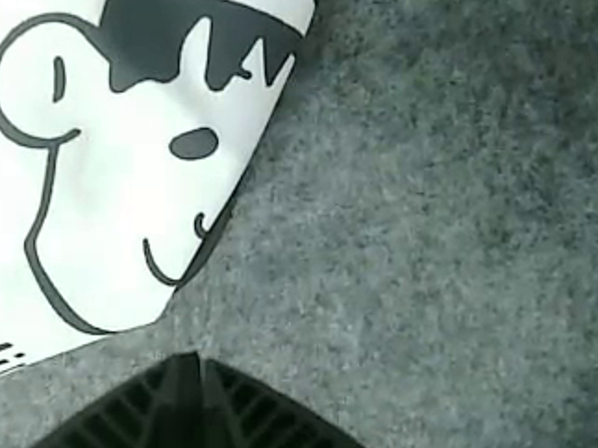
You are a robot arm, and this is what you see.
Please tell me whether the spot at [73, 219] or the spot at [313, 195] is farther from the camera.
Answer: The spot at [313, 195] is further away.
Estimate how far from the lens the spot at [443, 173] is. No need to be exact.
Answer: Estimated at 23 cm.
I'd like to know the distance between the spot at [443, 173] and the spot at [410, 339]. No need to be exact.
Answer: My estimate is 5 cm.
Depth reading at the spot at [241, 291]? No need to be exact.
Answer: Somewhere near 23 cm.
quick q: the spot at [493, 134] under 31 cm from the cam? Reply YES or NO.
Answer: YES
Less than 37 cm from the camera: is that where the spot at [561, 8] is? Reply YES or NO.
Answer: YES
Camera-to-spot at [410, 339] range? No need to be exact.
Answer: The depth is 24 cm.
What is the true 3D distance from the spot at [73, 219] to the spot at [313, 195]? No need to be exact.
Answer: approx 8 cm
